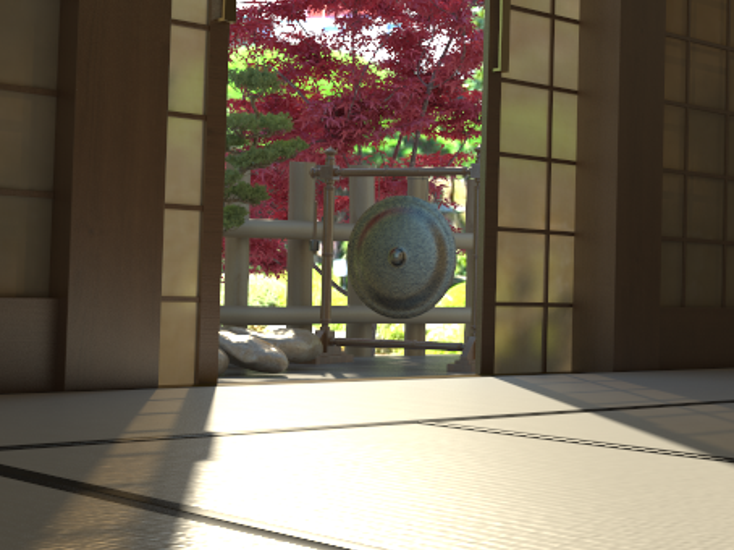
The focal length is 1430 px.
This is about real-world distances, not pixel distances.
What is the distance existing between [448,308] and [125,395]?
476 cm

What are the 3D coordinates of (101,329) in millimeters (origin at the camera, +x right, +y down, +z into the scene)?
(-644, 131, 3567)

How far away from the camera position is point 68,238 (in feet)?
11.5

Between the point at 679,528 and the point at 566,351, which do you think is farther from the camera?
the point at 566,351

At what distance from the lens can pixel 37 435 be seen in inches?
98.3

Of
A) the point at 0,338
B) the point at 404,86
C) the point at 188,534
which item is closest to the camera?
the point at 188,534

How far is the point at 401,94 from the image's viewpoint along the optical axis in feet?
28.1

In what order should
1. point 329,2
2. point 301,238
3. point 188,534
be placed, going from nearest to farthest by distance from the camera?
point 188,534, point 301,238, point 329,2

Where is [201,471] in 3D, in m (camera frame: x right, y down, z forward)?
(-0.23, 0.28, 2.07)

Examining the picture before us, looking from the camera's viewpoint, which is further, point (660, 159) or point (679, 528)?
point (660, 159)

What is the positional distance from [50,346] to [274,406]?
2.22 feet

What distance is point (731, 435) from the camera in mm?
2704

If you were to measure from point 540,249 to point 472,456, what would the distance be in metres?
2.66

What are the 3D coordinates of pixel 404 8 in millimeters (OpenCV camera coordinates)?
(262, -1832, 9835)

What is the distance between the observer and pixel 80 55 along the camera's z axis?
3.52m

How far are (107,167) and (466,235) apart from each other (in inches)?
186

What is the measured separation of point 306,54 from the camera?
9266mm

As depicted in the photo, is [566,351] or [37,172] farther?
[566,351]

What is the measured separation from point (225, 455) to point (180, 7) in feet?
6.49

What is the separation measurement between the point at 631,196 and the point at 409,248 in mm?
2047

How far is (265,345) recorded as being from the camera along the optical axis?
597cm

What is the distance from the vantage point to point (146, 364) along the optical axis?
365 centimetres

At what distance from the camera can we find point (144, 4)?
11.9ft
